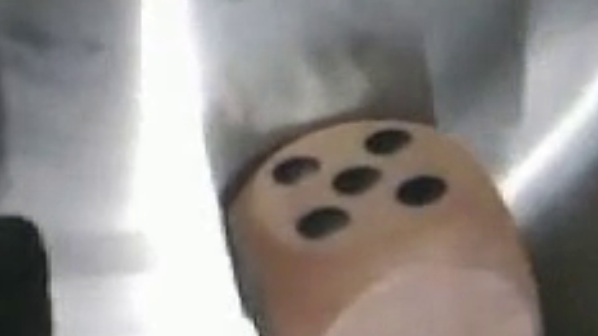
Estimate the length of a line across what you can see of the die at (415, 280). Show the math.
Physical size ~ 3.0 cm
Opposite edges: (260, 334), (522, 244)
Apparent size = sqrt((522 - 260)**2 + (334 - 244)**2) = 277 px
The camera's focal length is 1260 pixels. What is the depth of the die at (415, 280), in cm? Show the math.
Depth = focal length * physical size / apparent size = 1260 * 3.0 / 277 = 13.6 cm
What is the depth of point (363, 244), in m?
0.133
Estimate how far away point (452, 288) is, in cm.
13.3
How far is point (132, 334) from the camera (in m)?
0.160
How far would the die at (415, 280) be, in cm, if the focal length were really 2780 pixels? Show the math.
Depth = focal length * physical size / apparent size = 2780 * 3.0 / 277 = 30.1 cm
